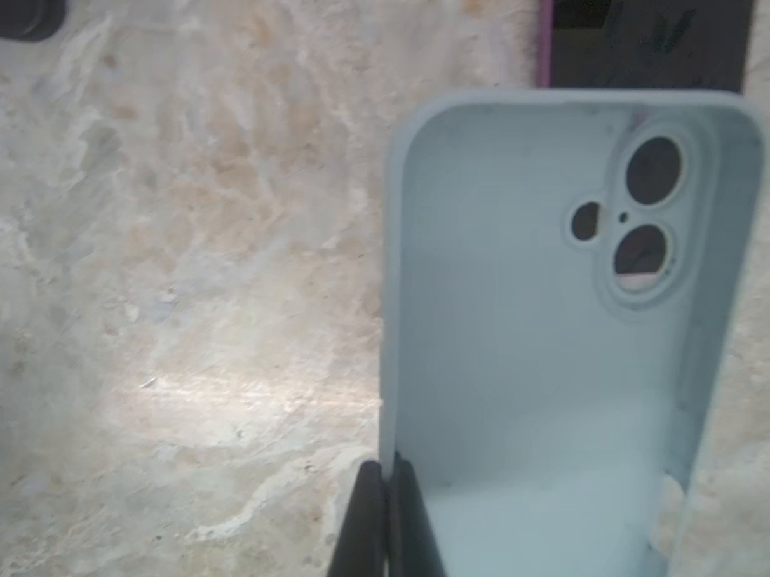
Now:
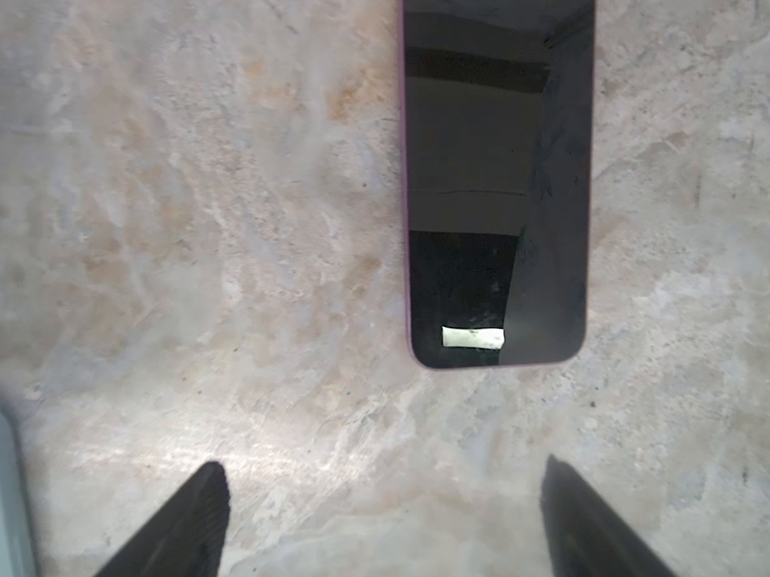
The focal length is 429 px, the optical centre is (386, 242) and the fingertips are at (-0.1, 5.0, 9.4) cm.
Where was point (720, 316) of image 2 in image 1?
out of view
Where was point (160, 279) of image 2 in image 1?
[287, 184]
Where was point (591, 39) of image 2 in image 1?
out of view
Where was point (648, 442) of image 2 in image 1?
[769, 355]
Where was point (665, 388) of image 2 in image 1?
out of view
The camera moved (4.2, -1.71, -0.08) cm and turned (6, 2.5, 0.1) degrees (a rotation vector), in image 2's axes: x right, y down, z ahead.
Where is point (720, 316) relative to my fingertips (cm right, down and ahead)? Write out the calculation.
Same point in image 1: out of view, so can't triangulate
Estimated depth ≈ 18.0 cm
Right of the camera ≈ 14.2 cm
Down from the camera ≈ 2.9 cm
Offset = (right, down, depth) - fingertips = (14.2, 2.9, 18.0) - (-0.1, 5.0, 9.4) = (14.3, -2.1, 8.6) cm
Would closing now pinch that exact spot? no
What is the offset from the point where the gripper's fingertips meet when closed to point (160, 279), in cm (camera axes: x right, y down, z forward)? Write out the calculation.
Same point in image 1: (287, 184)
Lens distortion: small
Without the rotation = (287, 184) rotated by (-6, -2.5, -0.1) degrees = (268, 229)
Disparity in x = 268 - 160 = 108 px
Pixels from centre = 268 - 386 = -118 px
Depth = (focal length * move right - pixels from centre * move ahead) / disparity = (429 * 4.2 - (-118) * (-0.08)) / 108 = (1801.8 - 9.44) / 108 = 1792.36 / 108 = 16.6 cm
Right of the camera = (x - centre x) * depth / focal length = (160 - 386) * 16.6 / 429 = -8.7 cm
Down from the camera = (y - centre y) * depth / focal length = (279 - 242) * 16.6 / 429 = 1.4 cm
Offset = (right, down, depth) - fingertips = (-8.7, 1.4, 16.6) - (-0.1, 5.0, 9.4) = (-8.6, -3.6, 7.2) cm
Would closing now pinch that exact spot? no
